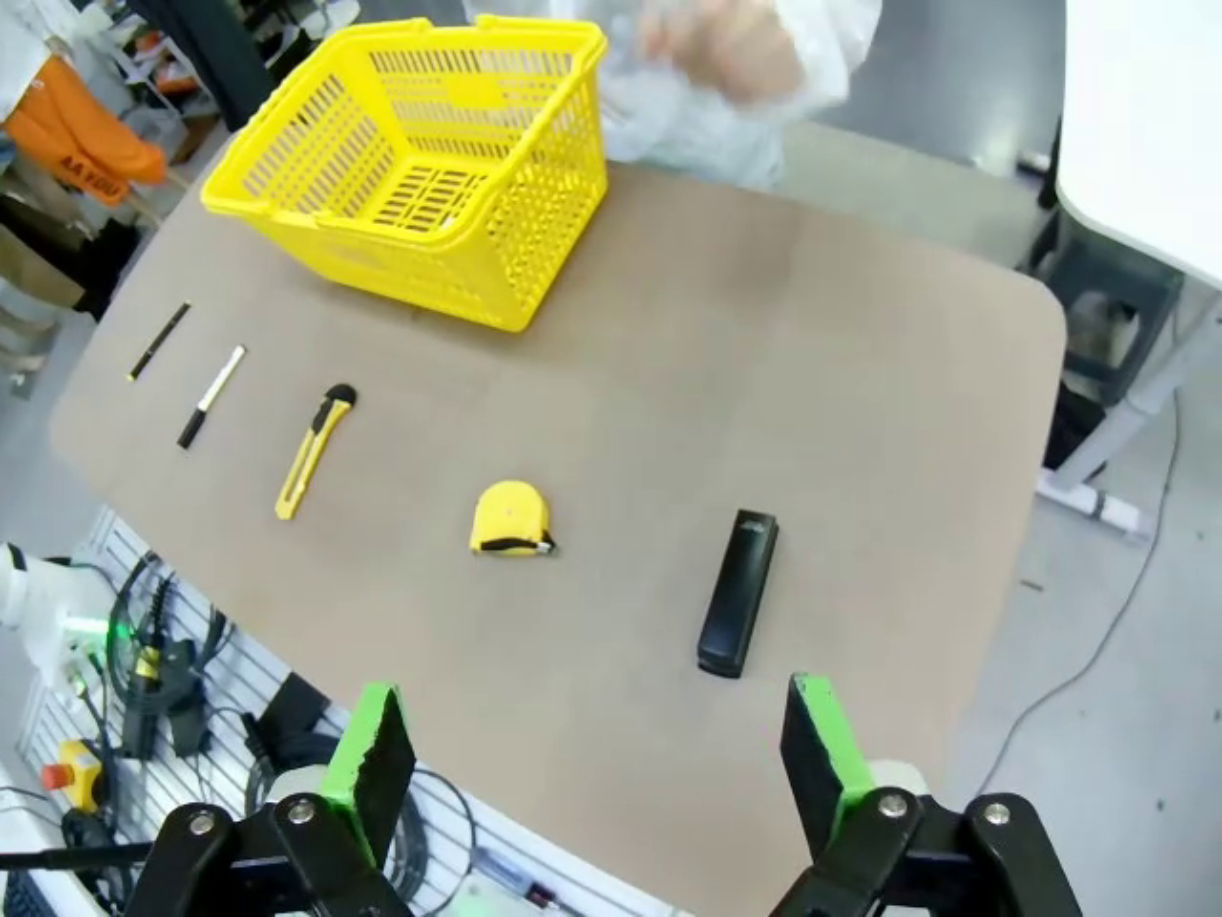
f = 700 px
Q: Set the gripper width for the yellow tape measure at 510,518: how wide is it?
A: 6.0 centimeters.
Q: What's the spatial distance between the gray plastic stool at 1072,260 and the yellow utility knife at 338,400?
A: 126.5 centimeters.
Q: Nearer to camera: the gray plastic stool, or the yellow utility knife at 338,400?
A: The yellow utility knife.
